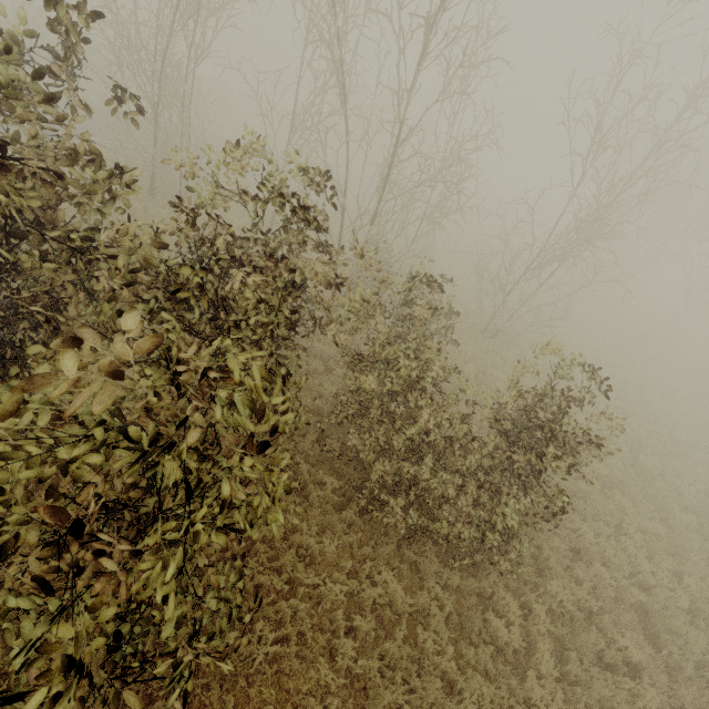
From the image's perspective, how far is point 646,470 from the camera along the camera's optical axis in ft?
41.2

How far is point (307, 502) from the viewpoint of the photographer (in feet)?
24.5

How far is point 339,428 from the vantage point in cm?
922

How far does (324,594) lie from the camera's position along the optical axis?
21.3ft

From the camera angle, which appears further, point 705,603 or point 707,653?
point 705,603

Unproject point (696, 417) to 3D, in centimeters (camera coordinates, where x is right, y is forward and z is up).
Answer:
(1726, 1791, -316)

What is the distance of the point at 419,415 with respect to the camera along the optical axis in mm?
6648

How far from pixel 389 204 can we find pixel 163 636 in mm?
29443

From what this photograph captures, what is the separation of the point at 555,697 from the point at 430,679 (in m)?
2.47

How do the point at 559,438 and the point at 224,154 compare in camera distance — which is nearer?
the point at 224,154

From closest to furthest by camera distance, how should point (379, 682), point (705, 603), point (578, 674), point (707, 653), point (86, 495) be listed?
point (86, 495)
point (379, 682)
point (578, 674)
point (707, 653)
point (705, 603)

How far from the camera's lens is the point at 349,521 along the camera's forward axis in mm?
7781

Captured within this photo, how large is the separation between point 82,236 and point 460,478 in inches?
260

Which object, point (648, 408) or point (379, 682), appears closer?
point (379, 682)

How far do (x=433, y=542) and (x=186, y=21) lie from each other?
17138 millimetres

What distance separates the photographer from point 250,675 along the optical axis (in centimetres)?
550

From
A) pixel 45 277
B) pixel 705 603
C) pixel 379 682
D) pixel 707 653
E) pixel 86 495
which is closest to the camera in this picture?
pixel 86 495

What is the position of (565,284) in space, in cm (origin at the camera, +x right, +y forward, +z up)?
(952, 1599, 317)

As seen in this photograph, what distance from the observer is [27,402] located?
2.38 metres

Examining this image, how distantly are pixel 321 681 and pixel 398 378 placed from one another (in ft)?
16.8
